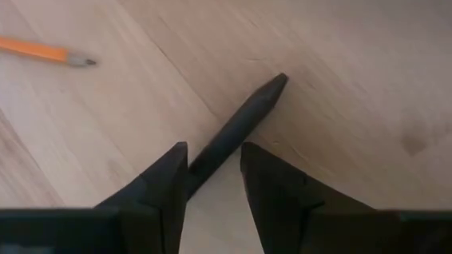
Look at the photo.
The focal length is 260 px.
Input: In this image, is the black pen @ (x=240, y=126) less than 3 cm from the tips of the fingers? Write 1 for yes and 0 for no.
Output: 1
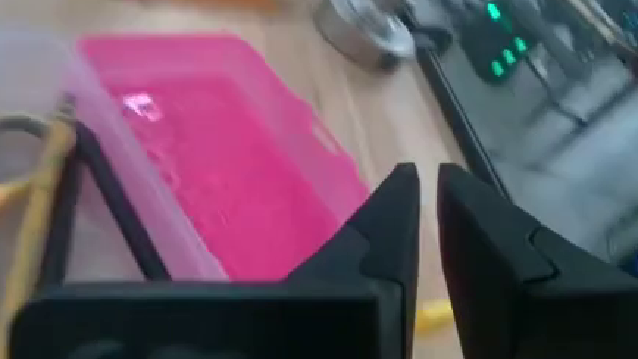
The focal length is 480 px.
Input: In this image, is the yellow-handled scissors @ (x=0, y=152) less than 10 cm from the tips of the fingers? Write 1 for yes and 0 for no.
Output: 0
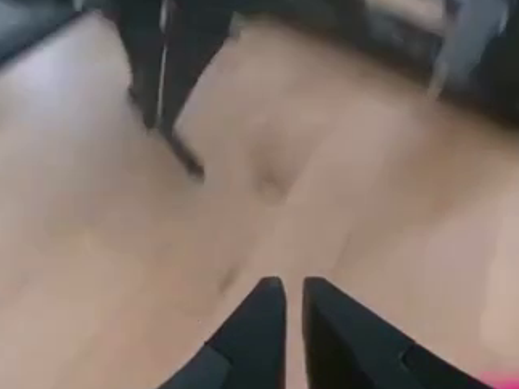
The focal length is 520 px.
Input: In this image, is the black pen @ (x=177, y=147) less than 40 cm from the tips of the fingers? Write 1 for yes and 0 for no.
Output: 1
